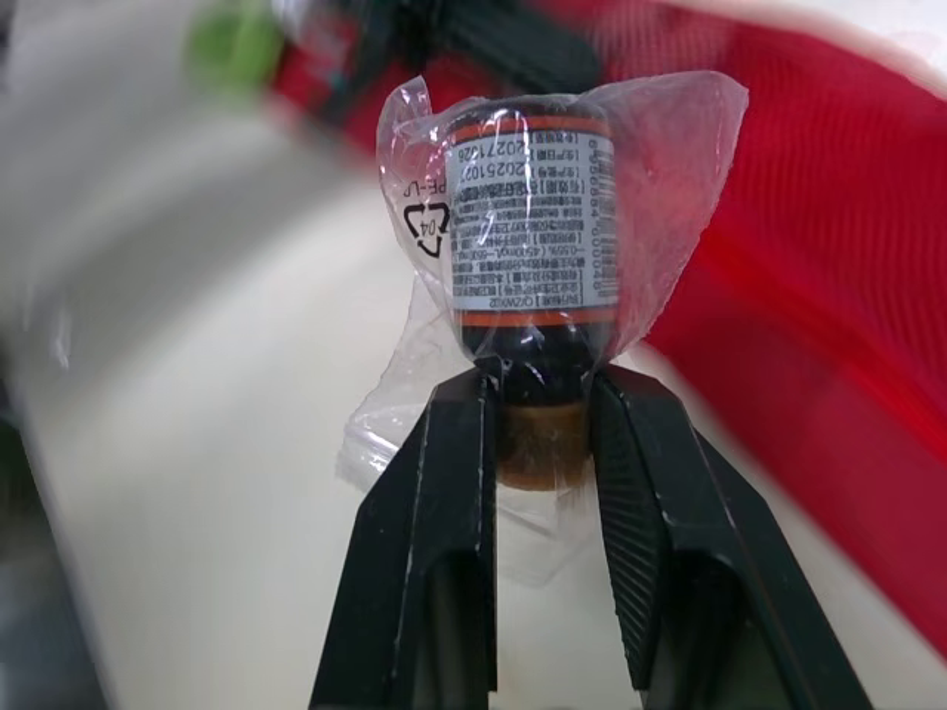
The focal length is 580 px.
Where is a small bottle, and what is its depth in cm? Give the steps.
Position in the image: (530, 161)
Endpoints: (528, 97), (540, 487)
Apparent size = sqrt((540 - 528)**2 + (487 - 97)**2) = 390 px
Physical size ~ 6.2 cm
Distance = focal length * physical size / apparent size = 580 * 6.2 / 390 = 9.2 cm
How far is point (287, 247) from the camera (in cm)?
27.4
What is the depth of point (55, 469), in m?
0.240
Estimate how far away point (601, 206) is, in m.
0.092
